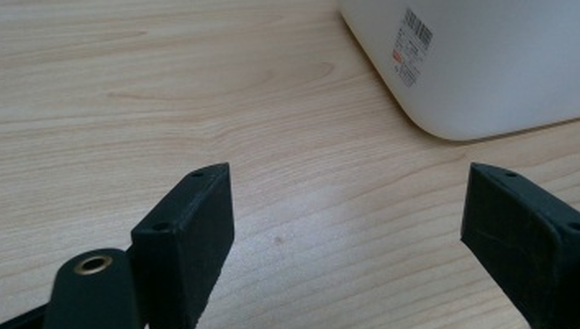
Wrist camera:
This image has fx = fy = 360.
Operator: What's the range from the camera to the point at (348,321)? Tell me briefly.
Robot: Looks like 14.8 cm.
Operator: Which sits further from the lens, the point at (556,105) or the point at (166,321)? Answer in a sentence.
Robot: It would be the point at (556,105).
Operator: how far away is the point at (546,67) from the camera in this shot
Answer in a sentence.
Robot: It's 16.0 cm away.
Operator: Estimate the distance from the camera to the point at (95,195). Answer in a sentence.
Robot: It's roughly 17.7 cm from the lens.
Operator: what depth is the point at (151,234) at
Tell me briefly.
Robot: Roughly 6.8 cm from the viewpoint.
Operator: Along the viewing direction, how far away is the point at (479,301)? Tell me briefly.
Robot: Roughly 15.5 cm from the viewpoint.
Operator: What's the straight distance from the point at (166,321) over to the point at (556,105)? Answer in a sentence.
Robot: The distance is about 22.3 cm.
